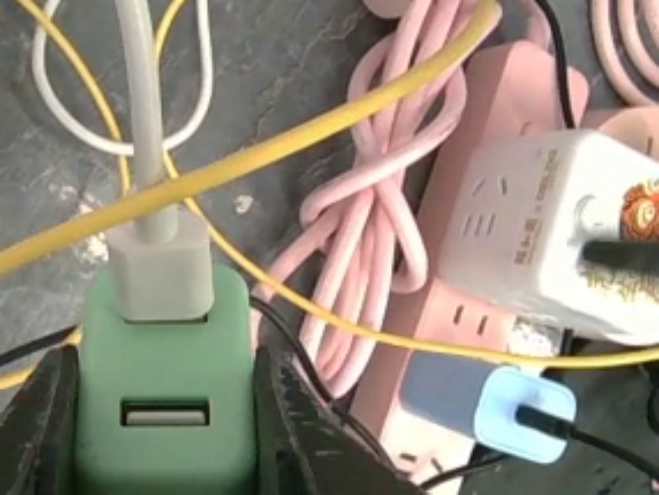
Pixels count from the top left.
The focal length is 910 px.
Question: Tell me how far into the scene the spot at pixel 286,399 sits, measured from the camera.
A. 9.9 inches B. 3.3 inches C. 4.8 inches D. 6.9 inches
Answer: C

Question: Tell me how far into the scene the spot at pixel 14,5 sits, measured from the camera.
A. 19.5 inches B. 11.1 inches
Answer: B

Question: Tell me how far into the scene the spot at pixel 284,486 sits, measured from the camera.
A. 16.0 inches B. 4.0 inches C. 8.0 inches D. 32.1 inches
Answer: B

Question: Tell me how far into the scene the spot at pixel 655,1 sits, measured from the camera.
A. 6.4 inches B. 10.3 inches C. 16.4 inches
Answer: C

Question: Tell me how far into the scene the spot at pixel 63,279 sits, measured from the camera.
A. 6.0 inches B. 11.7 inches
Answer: B

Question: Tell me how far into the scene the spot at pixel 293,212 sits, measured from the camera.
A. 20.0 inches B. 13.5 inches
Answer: B

